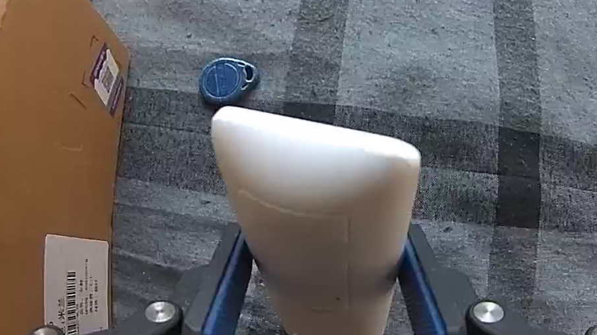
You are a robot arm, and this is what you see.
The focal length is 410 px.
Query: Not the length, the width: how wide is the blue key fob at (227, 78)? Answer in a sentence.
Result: The blue key fob at (227, 78) is approximately 3.3 cm in width.
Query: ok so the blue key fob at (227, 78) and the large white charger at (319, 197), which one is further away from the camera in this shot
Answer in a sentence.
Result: Of the two, the blue key fob at (227, 78) and the large white charger at (319, 197), the farther is the blue key fob.
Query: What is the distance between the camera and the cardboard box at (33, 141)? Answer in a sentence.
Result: Seen from the camera, the cardboard box at (33, 141) lies at a depth of 13.1 cm.
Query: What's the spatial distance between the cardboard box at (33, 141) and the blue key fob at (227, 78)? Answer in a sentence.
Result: The 3D distance between the cardboard box at (33, 141) and the blue key fob at (227, 78) comes to 11.2 cm.
